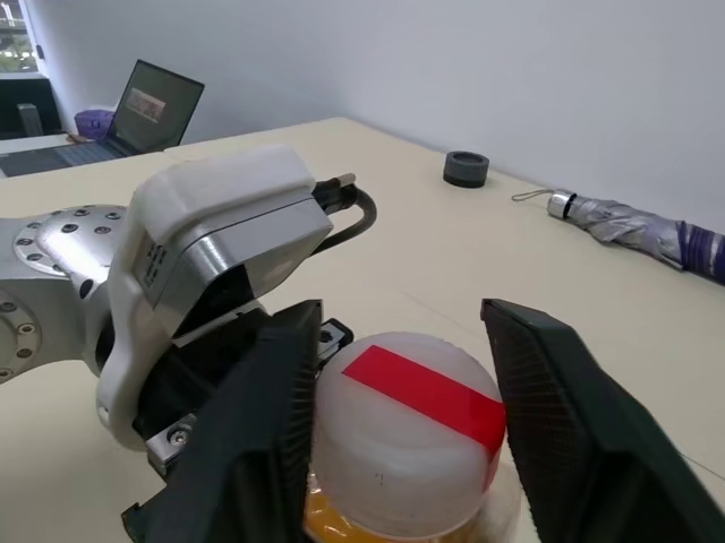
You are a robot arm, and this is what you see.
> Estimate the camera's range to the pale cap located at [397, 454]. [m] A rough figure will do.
roughly 0.08 meters
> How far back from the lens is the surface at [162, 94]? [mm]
roughly 1034 millimeters
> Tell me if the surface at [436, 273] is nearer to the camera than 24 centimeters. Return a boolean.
false
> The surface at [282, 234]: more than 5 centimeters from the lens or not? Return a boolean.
true
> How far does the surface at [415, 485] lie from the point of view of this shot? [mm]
roughly 80 millimeters
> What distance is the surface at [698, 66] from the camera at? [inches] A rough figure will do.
roughly 20 inches
